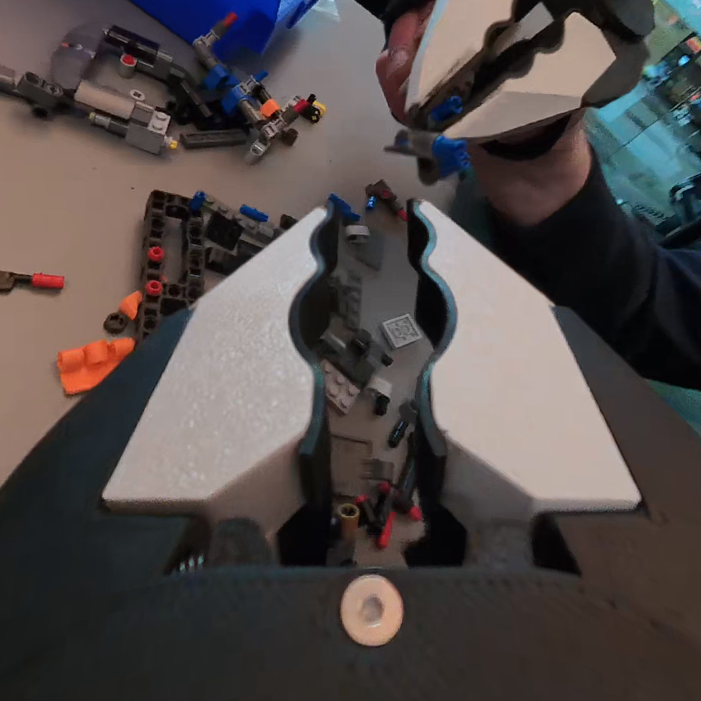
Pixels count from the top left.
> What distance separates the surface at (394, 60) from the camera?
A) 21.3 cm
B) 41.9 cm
A
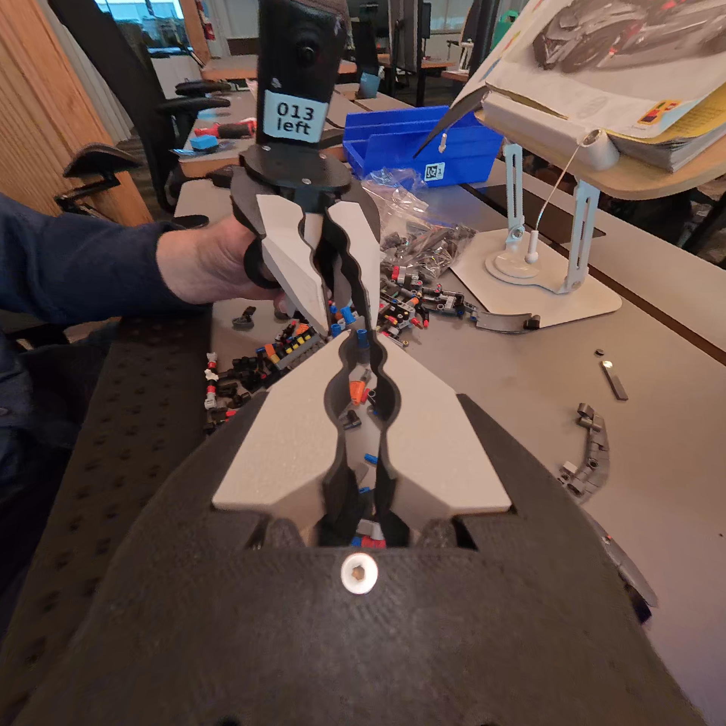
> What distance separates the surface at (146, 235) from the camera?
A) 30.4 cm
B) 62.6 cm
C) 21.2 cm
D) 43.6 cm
A
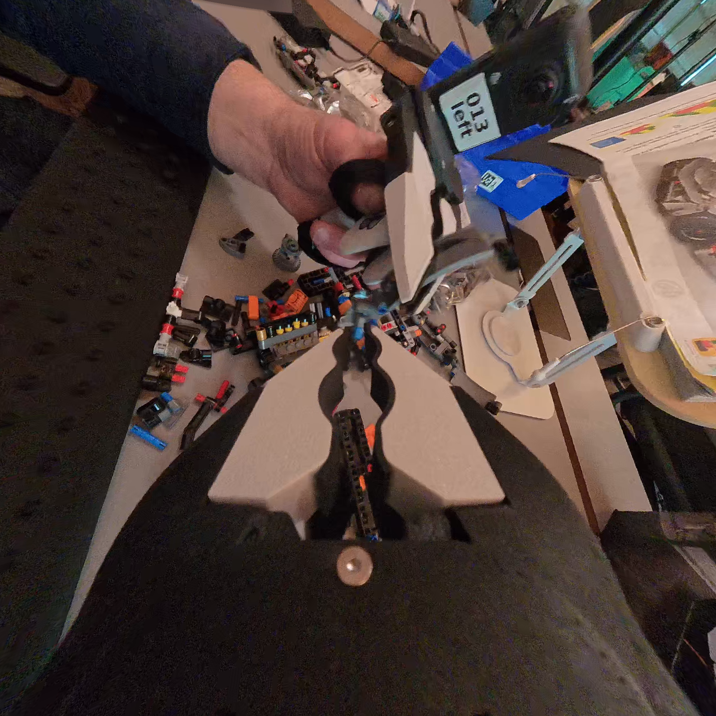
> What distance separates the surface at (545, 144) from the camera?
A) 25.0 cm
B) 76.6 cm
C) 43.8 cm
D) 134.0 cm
C
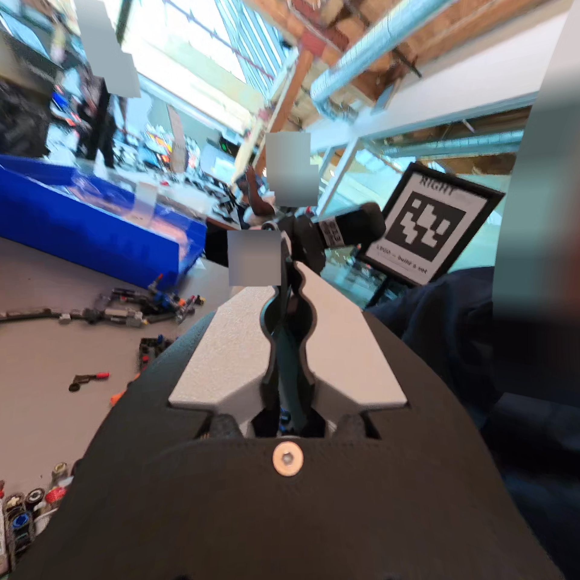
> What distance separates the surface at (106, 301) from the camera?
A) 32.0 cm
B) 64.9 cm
A
